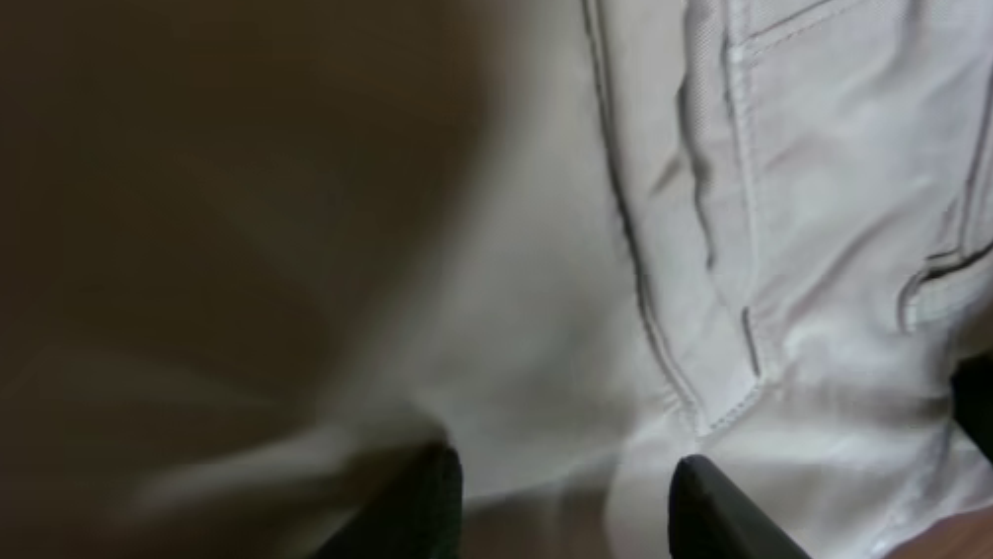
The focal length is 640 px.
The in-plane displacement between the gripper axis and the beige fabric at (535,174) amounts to 0.4 centimeters to the left and 4.1 centimeters up.
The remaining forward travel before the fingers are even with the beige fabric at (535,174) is 1.9 centimeters.
